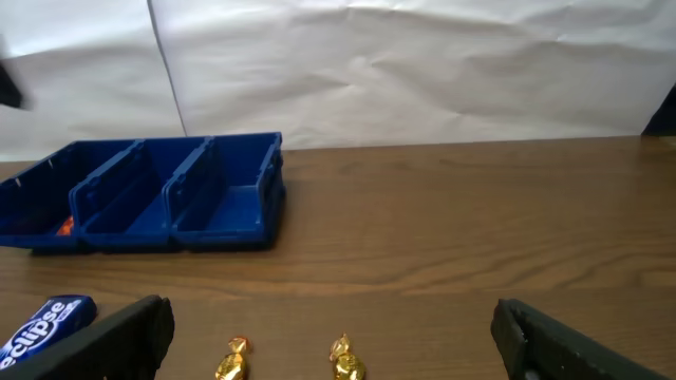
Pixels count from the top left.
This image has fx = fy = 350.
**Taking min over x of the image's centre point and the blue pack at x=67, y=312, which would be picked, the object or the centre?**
the object

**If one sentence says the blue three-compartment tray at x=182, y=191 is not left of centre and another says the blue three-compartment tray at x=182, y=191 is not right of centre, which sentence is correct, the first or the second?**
the second

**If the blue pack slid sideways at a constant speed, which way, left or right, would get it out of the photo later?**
right

